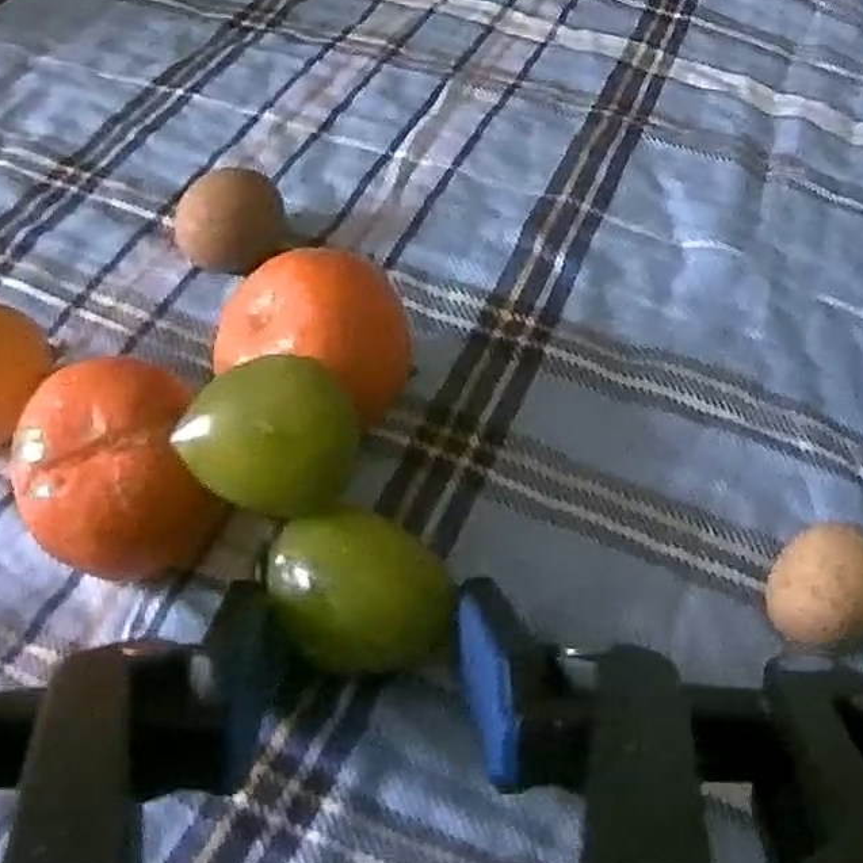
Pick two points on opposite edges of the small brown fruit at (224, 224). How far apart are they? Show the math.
Actual size: about 2.6 cm
Edge pixels: (178, 248), (279, 197)
Size in pixels = sqrt((279 - 178)^2 + (248 - 197)^2) = 113 px
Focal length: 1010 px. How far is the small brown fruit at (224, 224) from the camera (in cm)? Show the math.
Distance from the camera = focal length * actual size / size in pixels = 1010 * 2.6 / 113 = 23.2 cm
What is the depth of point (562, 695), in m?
0.10
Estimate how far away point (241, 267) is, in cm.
23.5
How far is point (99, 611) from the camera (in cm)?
17.5
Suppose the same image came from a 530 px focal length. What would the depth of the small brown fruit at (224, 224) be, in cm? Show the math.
Distance from the camera = focal length * actual size / size in pixels = 530 * 2.6 / 113 = 12.2 cm
